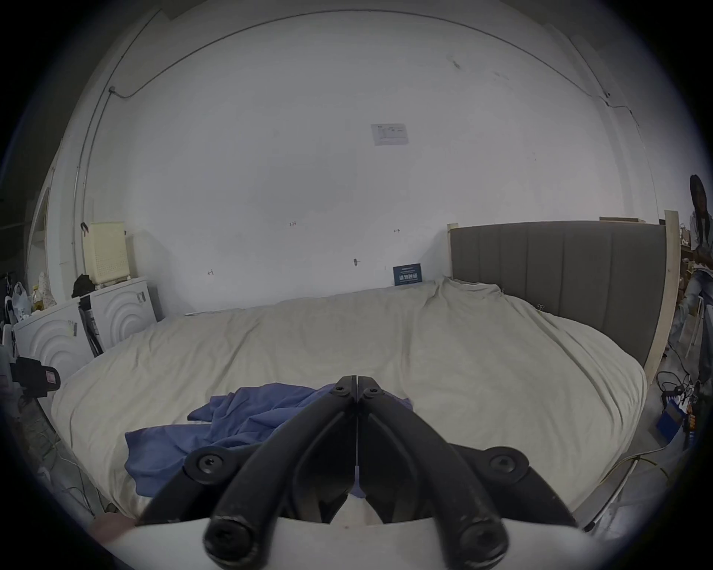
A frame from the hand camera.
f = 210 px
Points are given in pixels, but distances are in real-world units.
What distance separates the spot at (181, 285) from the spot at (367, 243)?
137cm
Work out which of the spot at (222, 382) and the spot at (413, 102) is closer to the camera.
the spot at (222, 382)
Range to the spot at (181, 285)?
120cm
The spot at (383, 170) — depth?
114cm
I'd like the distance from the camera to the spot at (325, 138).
108cm
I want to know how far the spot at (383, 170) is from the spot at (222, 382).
128cm
